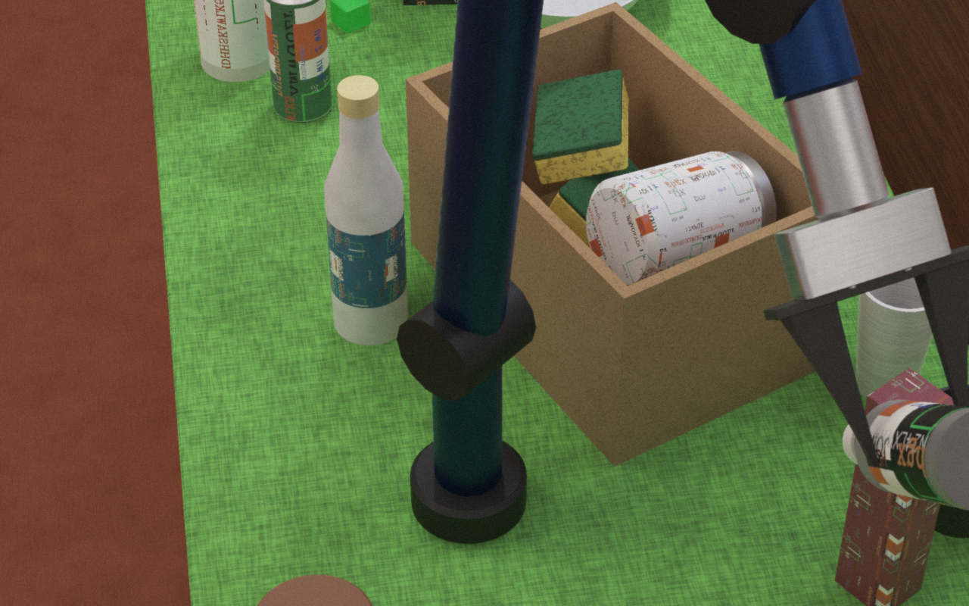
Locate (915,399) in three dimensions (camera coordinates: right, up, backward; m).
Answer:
(0.277, -0.062, -1.302)

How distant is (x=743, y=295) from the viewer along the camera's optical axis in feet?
4.831

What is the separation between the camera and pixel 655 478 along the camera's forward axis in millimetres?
1504

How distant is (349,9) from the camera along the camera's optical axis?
6.258 ft

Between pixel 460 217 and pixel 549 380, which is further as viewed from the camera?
pixel 549 380

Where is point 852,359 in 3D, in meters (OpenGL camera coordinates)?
(0.290, -0.044, -1.596)

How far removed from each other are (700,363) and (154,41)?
69.7cm

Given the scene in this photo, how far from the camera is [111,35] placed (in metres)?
3.331

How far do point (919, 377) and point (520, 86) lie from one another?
0.340 meters

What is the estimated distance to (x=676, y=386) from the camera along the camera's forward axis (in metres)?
1.495

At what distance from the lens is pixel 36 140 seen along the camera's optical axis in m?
3.126

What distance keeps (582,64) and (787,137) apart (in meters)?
0.237

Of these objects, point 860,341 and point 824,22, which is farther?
point 860,341

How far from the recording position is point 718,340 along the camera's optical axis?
1489 mm

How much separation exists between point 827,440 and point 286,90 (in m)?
0.586

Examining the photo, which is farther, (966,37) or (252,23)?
(966,37)

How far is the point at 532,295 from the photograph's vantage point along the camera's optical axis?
1527 millimetres
